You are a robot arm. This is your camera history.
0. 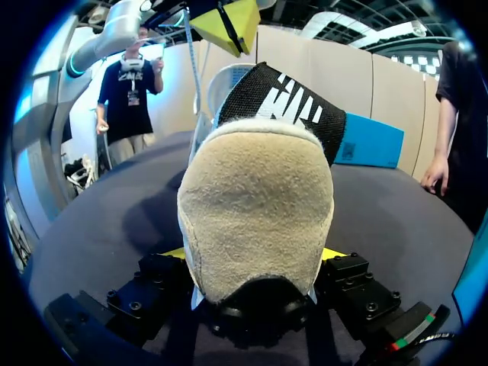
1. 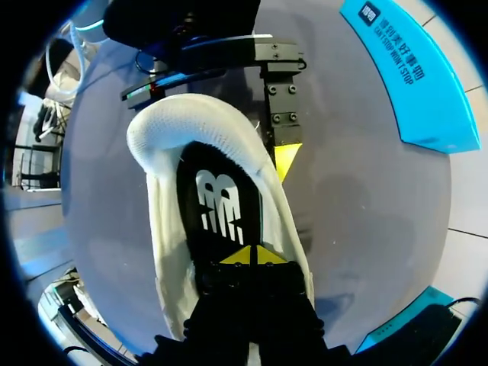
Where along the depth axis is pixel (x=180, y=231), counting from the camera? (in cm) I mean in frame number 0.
That's 16.3 cm.

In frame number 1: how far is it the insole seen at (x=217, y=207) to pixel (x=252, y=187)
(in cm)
I get 2.8 cm.

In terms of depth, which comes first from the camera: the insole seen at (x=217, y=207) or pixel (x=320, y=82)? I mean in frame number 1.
The insole seen at (x=217, y=207) is nearer the lens.

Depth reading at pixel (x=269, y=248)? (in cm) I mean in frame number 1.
About 10.8 cm from the camera.

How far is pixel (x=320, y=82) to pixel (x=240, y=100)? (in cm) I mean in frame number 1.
It's about 10.6 cm.

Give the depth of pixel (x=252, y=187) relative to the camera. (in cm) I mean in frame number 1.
Roughly 10.6 cm from the viewpoint.

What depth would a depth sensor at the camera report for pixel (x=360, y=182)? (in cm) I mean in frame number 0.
It's roughly 29.6 cm from the lens.

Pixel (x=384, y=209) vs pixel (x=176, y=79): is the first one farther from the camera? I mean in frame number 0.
No

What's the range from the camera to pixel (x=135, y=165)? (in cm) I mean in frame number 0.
The depth is 35.6 cm.

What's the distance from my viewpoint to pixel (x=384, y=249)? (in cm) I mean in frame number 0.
Somewhere near 13.4 cm.

